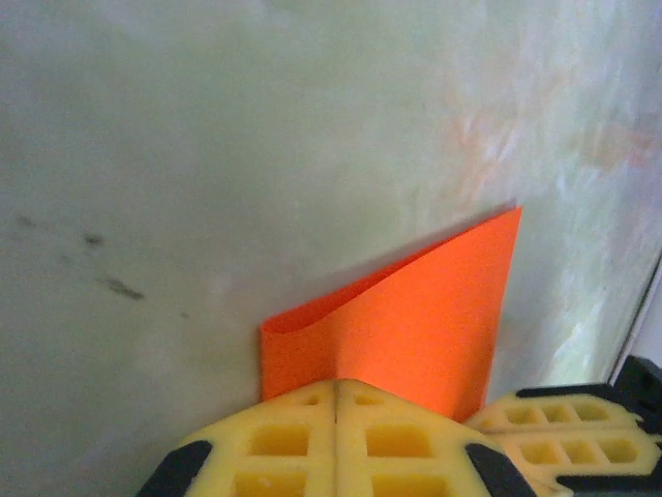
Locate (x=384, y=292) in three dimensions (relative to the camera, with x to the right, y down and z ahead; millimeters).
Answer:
(12, 10, 96)

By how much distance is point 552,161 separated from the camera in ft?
0.461

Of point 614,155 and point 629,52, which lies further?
point 614,155

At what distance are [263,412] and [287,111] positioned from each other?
5.3 centimetres

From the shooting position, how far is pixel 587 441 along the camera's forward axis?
0.433 ft

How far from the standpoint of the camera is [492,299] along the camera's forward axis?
13.9 centimetres

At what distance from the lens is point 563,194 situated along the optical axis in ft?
0.512

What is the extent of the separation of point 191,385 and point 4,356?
0.027 m

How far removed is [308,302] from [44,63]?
0.181ft

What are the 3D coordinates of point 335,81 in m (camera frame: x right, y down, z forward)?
(0.001, -0.029, 0.070)

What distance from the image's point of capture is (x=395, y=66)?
0.078 metres

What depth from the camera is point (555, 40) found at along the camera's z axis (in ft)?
0.385

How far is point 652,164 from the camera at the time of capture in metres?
0.237

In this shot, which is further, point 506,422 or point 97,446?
point 506,422

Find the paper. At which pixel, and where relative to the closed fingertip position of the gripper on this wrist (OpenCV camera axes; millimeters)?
[414,322], offset (21, -10, 13)

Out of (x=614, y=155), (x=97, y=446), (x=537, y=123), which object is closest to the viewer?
(x=97, y=446)

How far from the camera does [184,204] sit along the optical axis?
0.058m
